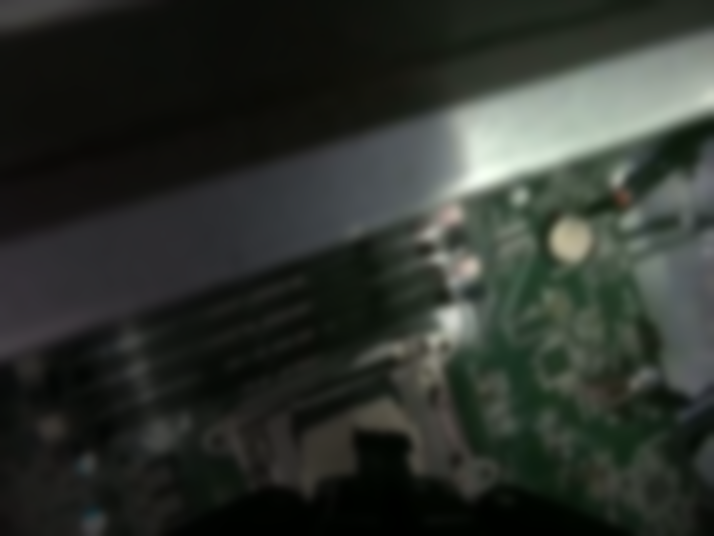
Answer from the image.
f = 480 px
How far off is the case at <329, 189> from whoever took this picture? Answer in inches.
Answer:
1.3
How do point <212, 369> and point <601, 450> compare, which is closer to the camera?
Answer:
point <212, 369>
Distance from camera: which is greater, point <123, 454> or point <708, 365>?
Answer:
point <708, 365>
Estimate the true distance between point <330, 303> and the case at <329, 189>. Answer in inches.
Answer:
6.0
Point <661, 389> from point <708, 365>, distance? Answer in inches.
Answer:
1.9
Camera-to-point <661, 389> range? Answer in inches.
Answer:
8.6
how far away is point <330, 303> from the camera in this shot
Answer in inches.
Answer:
7.3
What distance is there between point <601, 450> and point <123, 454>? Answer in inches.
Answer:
7.8
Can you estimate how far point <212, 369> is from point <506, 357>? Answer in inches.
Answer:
4.7
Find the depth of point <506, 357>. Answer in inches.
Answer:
8.0
